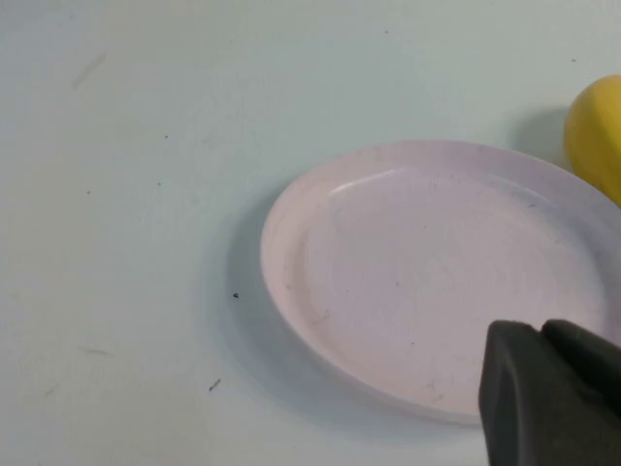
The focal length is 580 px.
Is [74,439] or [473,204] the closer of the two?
[74,439]

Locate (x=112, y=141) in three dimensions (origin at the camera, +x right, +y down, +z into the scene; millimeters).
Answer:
(-127, -65, 383)

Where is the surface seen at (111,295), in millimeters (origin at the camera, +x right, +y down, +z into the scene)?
(-93, 26, 281)

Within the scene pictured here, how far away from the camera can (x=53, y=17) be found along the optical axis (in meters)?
0.535

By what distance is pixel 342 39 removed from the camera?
0.498 metres

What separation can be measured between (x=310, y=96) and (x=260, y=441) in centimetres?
27.1

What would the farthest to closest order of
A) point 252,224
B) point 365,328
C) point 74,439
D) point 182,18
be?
point 182,18 > point 252,224 > point 365,328 > point 74,439

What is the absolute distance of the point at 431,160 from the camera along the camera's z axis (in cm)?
33.9

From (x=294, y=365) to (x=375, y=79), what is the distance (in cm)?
26.9

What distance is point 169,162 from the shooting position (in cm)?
36.4

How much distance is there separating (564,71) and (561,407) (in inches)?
17.10

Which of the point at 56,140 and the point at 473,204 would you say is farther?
the point at 56,140

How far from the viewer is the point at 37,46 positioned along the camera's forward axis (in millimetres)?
492

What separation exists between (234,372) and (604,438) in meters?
0.192

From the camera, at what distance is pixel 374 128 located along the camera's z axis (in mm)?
392

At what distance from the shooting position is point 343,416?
0.231m

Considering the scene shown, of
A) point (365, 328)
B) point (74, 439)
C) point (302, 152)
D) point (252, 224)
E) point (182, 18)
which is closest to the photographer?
point (74, 439)

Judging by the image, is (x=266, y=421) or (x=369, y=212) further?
(x=369, y=212)

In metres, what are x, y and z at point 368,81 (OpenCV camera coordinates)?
(0.046, -0.120, 0.442)

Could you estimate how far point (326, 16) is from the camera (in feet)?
1.751

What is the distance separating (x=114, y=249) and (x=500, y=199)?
0.210 m

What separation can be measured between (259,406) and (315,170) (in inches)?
5.44

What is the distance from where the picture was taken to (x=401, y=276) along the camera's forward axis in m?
0.285
